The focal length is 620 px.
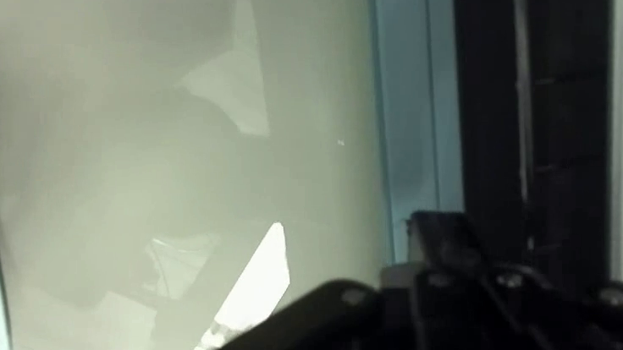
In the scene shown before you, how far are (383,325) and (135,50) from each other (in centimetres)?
12.6

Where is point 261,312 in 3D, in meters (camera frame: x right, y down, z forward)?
(-0.019, 0.052, 0.237)

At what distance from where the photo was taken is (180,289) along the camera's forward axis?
0.734 feet

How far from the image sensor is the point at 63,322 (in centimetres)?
21.3

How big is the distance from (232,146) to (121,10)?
57 millimetres

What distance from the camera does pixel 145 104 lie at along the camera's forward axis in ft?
0.671

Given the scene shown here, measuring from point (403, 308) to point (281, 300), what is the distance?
11.8cm

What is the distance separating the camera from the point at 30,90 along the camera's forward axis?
0.193m

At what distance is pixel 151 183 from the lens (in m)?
0.211

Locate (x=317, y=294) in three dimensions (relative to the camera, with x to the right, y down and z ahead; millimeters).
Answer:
(1, 24, 122)

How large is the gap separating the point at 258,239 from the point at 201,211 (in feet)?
0.080

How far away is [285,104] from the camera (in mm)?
220

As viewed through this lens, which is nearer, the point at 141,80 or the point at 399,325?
the point at 399,325

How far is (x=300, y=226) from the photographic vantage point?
23.3cm

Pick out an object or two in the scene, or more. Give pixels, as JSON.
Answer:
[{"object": "glass", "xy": [131, 148]}, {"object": "wire rack", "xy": [521, 20]}]

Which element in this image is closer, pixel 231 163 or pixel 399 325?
pixel 399 325

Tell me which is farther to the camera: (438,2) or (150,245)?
(150,245)

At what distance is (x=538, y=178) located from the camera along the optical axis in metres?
0.205
